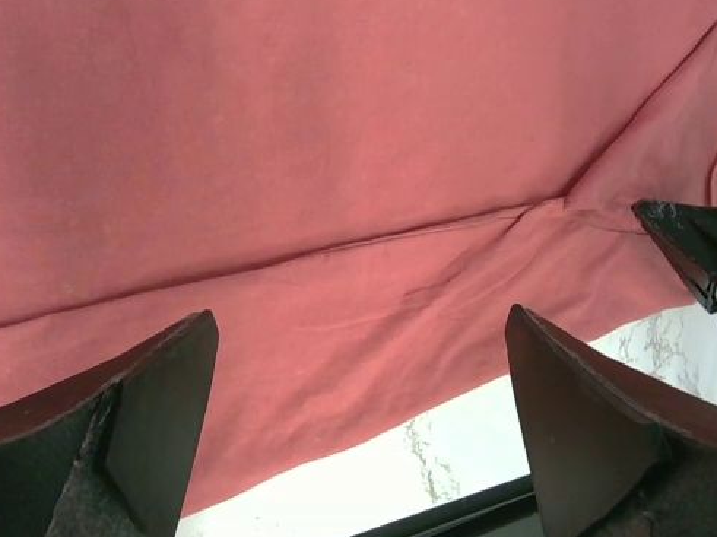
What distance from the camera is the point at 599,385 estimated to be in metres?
0.093

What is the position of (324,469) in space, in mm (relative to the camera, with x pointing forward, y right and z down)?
(334, -19, 116)

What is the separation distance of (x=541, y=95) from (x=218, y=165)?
0.212m

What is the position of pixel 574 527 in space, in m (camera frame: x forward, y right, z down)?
(0.103, 0.039, 0.046)

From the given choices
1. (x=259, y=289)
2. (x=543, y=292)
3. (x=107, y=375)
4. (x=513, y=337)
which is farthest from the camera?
(x=543, y=292)

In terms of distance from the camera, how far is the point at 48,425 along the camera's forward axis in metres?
0.076

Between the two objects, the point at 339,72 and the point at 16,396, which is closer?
the point at 16,396

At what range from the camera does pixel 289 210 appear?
285 millimetres

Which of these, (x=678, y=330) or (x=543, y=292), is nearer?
(x=543, y=292)

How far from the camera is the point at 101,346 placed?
25.2cm

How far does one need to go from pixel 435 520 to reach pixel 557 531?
1.013 feet

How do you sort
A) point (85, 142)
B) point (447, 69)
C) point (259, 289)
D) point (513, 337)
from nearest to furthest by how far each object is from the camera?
point (513, 337) < point (85, 142) < point (259, 289) < point (447, 69)

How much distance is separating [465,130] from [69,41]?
0.207m

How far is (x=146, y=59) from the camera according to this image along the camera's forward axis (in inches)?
9.36

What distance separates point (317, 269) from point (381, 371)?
3.03 inches

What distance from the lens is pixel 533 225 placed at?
1.205 ft

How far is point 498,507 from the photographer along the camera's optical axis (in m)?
0.428

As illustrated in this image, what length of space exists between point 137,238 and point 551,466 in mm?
200

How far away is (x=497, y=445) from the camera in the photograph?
40.9 cm

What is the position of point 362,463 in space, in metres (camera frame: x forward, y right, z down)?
(0.349, 0.003, 0.117)

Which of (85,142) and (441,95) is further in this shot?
(441,95)

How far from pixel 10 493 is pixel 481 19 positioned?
1.064 feet

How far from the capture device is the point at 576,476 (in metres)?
0.101
